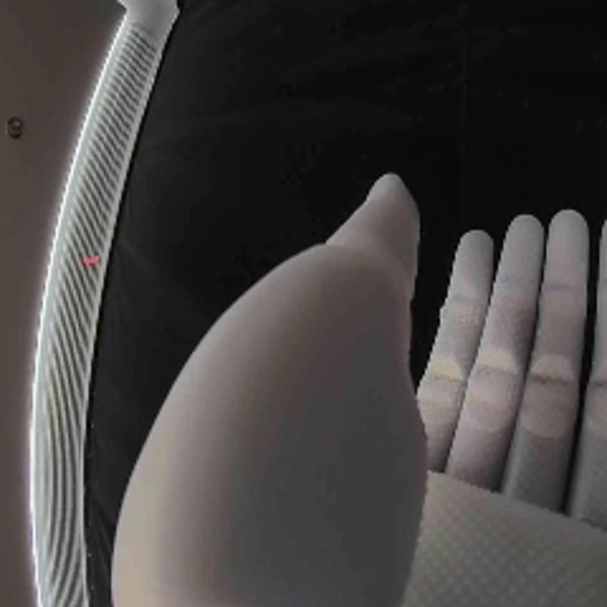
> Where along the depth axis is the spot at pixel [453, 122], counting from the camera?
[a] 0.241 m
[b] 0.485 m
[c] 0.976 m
[b] 0.485 m
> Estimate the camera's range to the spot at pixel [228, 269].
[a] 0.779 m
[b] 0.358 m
[a] 0.779 m
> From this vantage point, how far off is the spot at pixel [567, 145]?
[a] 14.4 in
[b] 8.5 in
[a] 14.4 in
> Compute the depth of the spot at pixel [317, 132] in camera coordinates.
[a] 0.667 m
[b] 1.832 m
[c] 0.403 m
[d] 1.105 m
[a] 0.667 m
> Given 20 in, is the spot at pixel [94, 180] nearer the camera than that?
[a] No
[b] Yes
[a] No
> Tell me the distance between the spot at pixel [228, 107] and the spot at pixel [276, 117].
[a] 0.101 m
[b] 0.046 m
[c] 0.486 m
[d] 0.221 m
[d] 0.221 m
